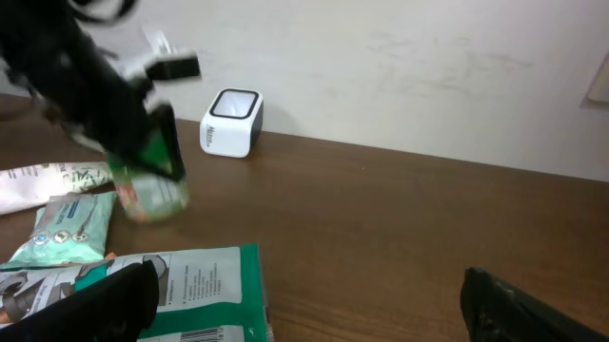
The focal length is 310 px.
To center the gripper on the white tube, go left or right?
left
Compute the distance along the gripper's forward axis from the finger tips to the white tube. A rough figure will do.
27 centimetres
